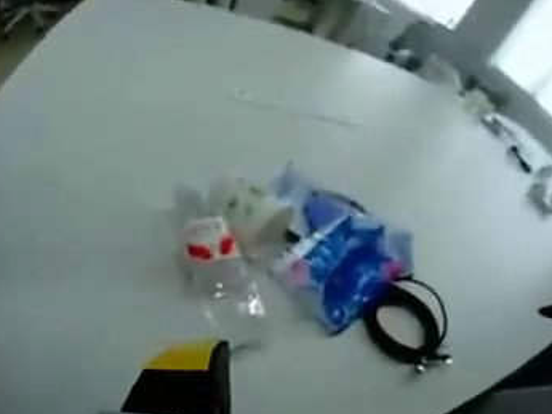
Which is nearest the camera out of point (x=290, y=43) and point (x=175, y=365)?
Point (x=175, y=365)
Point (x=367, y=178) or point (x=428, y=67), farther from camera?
Point (x=428, y=67)
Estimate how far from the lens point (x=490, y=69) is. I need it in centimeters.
Roughly 233.6 cm
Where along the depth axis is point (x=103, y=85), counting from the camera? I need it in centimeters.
Roughly 50.4 cm
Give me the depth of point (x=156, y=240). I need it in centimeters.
Roughly 35.4 cm
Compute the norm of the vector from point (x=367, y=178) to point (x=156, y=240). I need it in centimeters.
Roughly 38.0 cm
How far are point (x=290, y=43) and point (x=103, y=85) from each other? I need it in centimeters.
Roughly 64.3 cm
